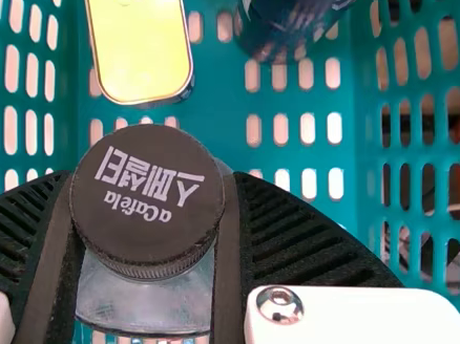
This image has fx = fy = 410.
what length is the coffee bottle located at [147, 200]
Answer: close to 5.8 centimeters
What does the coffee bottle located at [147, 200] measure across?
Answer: Maybe 3.4 centimeters.
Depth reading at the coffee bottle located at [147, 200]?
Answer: 10.4 centimeters from the camera.
